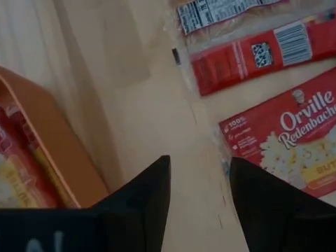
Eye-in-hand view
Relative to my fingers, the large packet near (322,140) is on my right.
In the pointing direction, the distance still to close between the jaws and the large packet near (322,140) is 9.6 cm.
